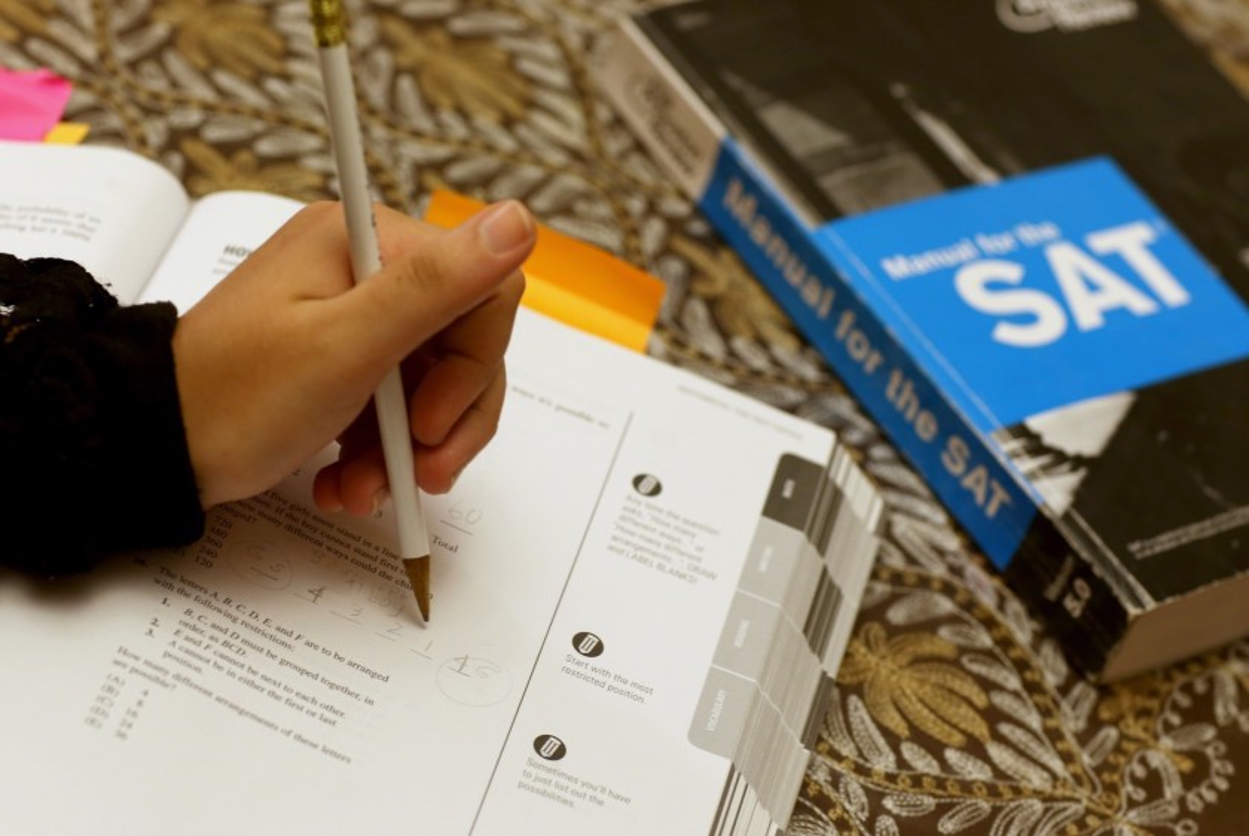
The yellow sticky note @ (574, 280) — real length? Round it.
About 7 cm.
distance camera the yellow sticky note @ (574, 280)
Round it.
About 55 cm.
